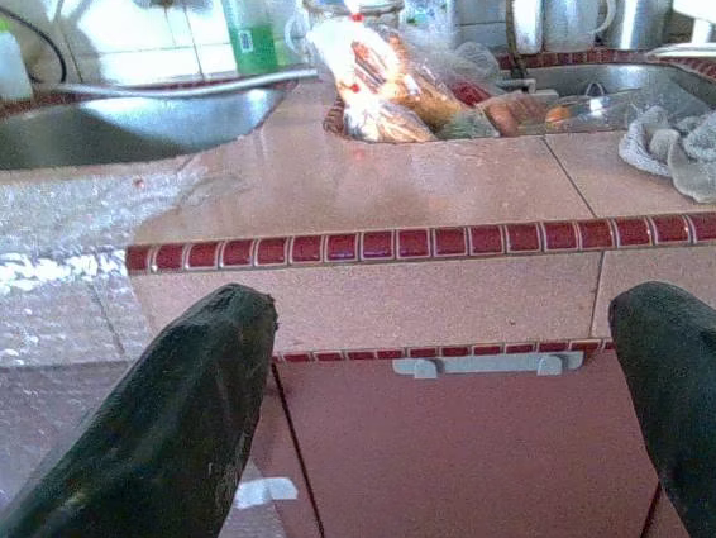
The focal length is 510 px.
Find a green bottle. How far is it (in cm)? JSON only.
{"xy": [247, 22], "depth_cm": 68.9}
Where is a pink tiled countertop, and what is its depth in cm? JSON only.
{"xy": [419, 181], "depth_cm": 33.3}
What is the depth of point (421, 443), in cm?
43.6
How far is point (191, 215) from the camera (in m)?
0.31
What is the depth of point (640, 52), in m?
0.68
